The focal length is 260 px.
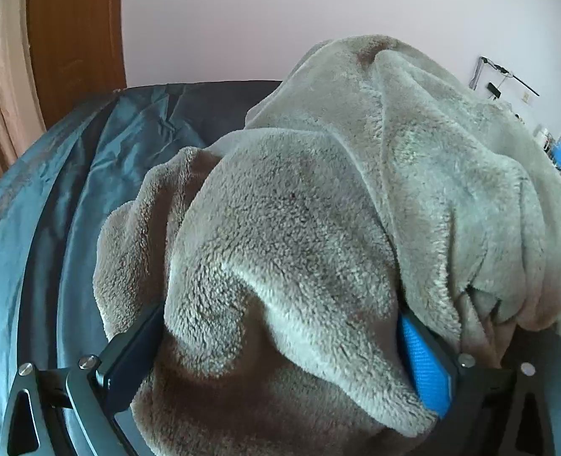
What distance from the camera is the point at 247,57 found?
1345 mm

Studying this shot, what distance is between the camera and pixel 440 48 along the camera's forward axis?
3.946 ft

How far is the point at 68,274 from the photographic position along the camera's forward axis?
0.143m

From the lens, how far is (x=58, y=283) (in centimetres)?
13.6

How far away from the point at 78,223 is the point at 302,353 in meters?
0.207

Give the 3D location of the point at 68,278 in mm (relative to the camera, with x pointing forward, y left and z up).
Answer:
(141, 150, -36)

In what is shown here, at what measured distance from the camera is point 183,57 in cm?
130.6

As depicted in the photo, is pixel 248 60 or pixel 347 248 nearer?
pixel 347 248

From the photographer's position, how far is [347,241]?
0.093m

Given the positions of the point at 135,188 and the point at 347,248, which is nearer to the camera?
the point at 347,248

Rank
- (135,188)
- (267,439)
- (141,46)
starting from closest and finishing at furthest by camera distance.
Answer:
(267,439)
(135,188)
(141,46)

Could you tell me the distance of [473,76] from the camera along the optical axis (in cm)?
130.5

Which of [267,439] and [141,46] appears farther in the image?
[141,46]

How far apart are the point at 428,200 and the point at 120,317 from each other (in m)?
0.133

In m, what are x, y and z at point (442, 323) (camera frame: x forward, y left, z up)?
(0.078, -0.059, -0.035)

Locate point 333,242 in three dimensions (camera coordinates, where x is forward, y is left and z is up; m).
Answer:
(0.092, -0.019, -0.005)

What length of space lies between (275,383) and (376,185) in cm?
8.6

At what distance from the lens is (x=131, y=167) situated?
0.770 ft

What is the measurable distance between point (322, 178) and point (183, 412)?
0.105m

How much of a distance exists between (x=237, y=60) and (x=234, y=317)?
1664 millimetres

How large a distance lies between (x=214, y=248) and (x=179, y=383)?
0.172ft

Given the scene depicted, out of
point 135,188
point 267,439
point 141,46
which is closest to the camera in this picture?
point 267,439

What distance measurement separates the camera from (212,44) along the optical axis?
1.260 m
